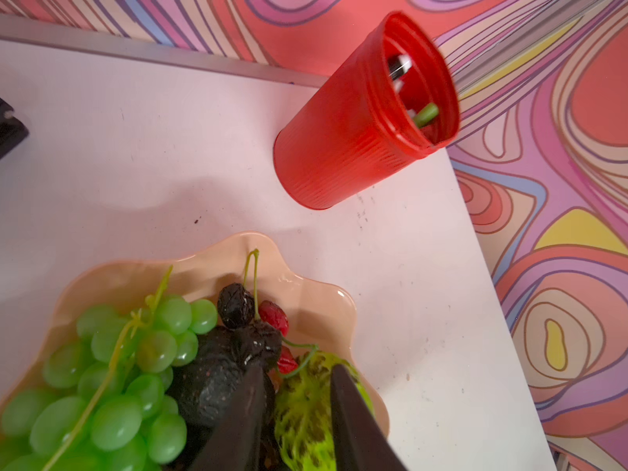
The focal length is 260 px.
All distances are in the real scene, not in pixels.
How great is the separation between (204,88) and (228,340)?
0.765 feet

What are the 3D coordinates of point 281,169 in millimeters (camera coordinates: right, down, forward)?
(-36, -68, 286)

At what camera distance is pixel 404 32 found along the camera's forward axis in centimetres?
23.1

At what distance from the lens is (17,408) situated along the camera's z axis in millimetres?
107

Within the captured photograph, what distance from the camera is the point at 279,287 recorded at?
215 millimetres

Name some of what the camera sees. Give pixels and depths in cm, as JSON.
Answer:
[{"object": "small dark berry", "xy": [236, 305], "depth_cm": 18.1}]

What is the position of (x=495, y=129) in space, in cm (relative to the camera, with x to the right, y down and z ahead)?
(35.9, -19.7, 54.8)

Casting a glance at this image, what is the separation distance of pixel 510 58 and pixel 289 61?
42.9 centimetres

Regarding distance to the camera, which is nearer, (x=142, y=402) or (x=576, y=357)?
(x=142, y=402)

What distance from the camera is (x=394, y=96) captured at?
177mm

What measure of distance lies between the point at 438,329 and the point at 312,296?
0.903 ft

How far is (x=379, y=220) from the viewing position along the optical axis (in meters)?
0.384

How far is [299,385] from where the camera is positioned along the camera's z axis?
7.30 inches

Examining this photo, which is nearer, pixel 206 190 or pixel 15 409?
pixel 15 409

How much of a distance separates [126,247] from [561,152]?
0.658 metres

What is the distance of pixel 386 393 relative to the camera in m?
0.320

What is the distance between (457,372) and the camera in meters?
0.414
